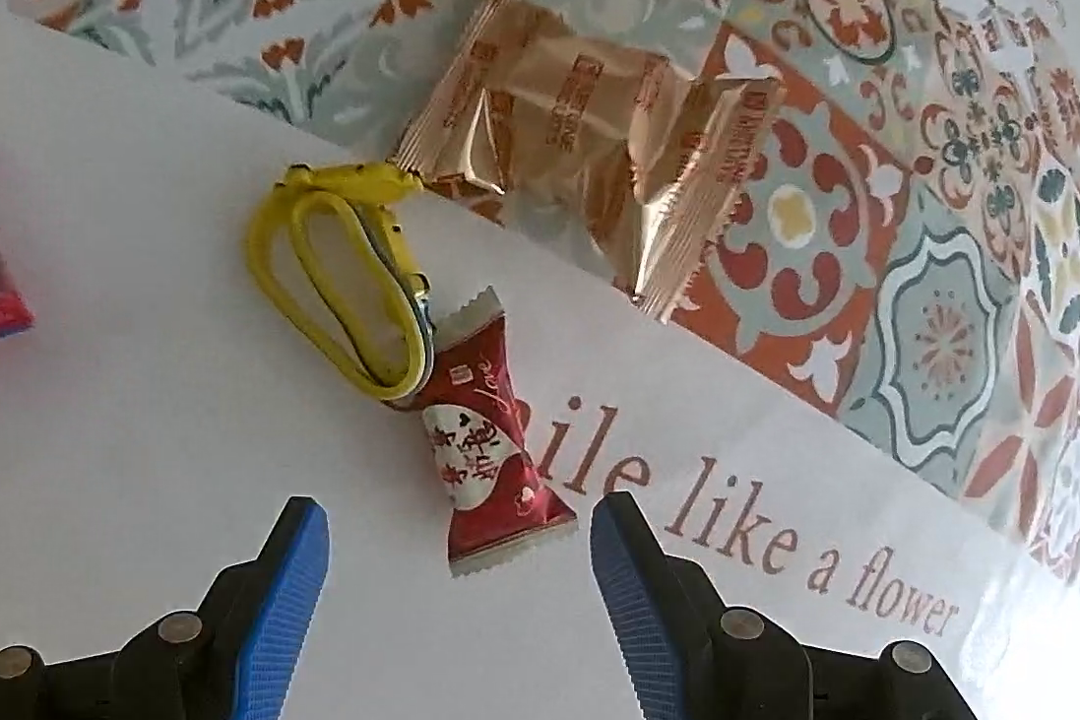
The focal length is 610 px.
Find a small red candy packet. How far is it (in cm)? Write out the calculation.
Pixel: (482, 451)
Endpoints: (446, 344), (514, 544)
Apparent size = √((514 - 446)² + (544 - 344)²) = 211 px
Actual size ≈ 5.3 cm
Distance = focal length · actual size / apparent size = 610 · 5.3 / 211 = 15.3 cm
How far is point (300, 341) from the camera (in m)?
0.155
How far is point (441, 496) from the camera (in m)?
0.161
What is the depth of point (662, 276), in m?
0.135
